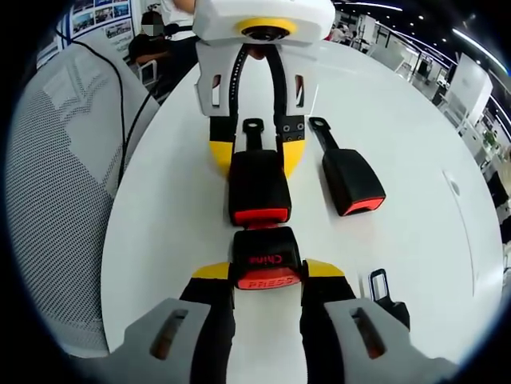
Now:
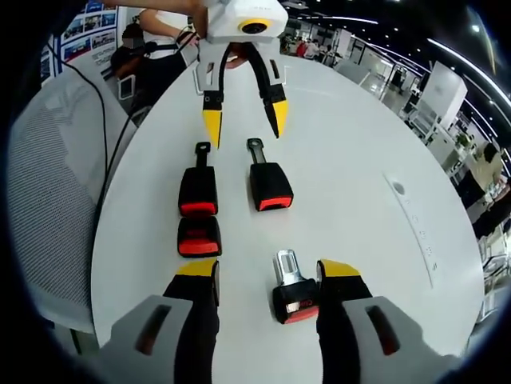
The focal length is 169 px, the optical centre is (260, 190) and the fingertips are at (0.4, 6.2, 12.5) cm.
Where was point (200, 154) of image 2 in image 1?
[250, 133]
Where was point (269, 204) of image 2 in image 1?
[359, 207]
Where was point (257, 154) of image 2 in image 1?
[325, 136]
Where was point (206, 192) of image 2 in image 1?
[273, 191]
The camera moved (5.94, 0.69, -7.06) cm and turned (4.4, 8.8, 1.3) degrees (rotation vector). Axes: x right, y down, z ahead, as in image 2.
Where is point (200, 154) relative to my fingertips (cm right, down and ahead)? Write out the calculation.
Same point in image 1: (250, 133)
Lens distortion: too large to triangulate
Estimated depth ≈ 27.0 cm
Right of the camera ≈ -10.3 cm
Down from the camera ≈ -6.2 cm
From the fingertips = (right, down, depth) − fingertips = (-10.3, -6.2, 27.0) − (0.4, 6.2, 12.5) = (-10.7, -12.4, 14.5) cm
If I closed now, would that point be between the fingertips? no
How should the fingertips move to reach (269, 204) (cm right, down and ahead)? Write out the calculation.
Same point in image 1: (359, 207)
Lens distortion: too large to triangulate
Estimated depth ≈ 22.3 cm
Right of the camera = (x − centre x) × depth ÷ focal length = (269 − 260) × 22.3 ÷ 169 = 1.2 cm
Down from the camera = (y − centre y) × depth ÷ focal length = (204 − 190) × 22.3 ÷ 169 = 1.8 cm
From the fingertips = (right, down, depth) − fingertips = (1.2, 1.8, 22.3) − (0.4, 6.2, 12.5) = (0.8, -4.4, 9.8) cm
If I closed now, would that point be between the fingertips? no
